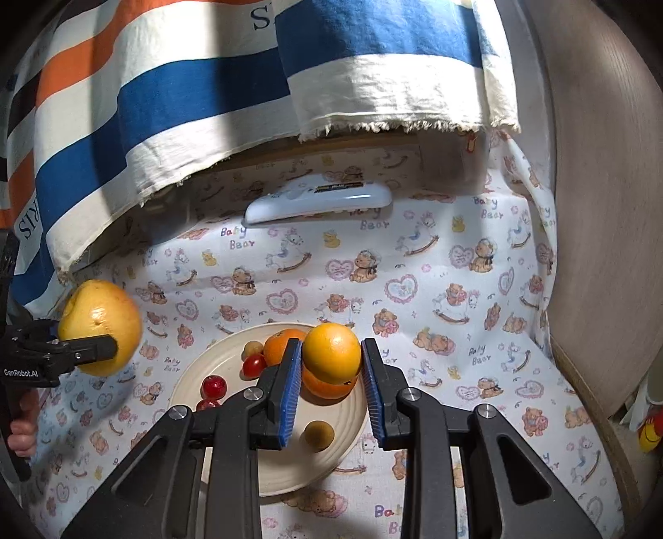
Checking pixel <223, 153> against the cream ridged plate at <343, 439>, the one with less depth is the cream ridged plate at <343, 439>.
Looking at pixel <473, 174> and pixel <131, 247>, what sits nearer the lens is pixel <473, 174>.
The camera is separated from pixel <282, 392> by 0.080 m.
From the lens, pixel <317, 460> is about 0.159 m away.
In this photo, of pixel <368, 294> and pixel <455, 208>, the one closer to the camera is pixel <455, 208>.
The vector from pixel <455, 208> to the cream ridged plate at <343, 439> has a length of 0.234 m.
